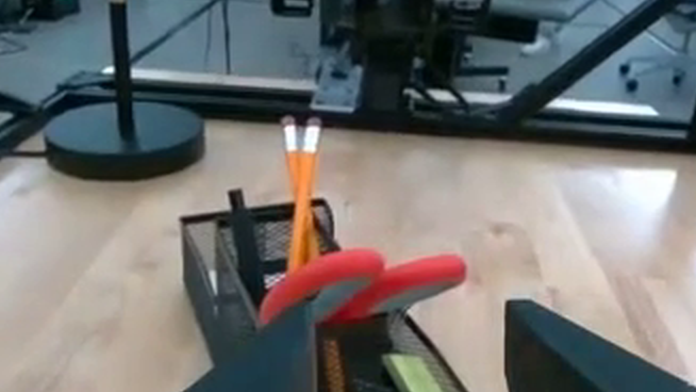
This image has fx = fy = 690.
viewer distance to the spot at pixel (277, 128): 29.2 inches.
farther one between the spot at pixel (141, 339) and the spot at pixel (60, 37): The spot at pixel (60, 37).
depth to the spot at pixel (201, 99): 30.8 inches.
